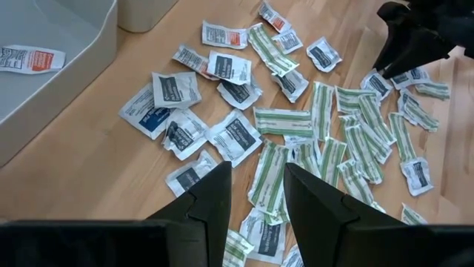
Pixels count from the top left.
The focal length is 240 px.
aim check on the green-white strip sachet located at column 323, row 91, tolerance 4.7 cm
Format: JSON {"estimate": false}
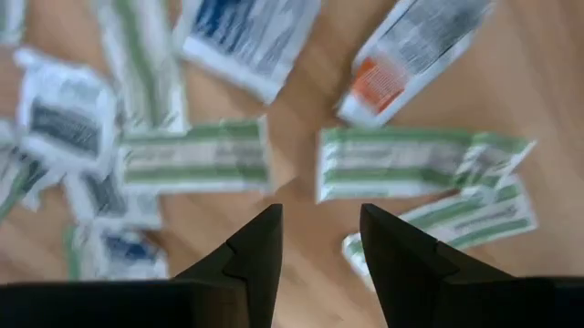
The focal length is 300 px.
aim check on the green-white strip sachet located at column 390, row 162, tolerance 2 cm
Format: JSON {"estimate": false}
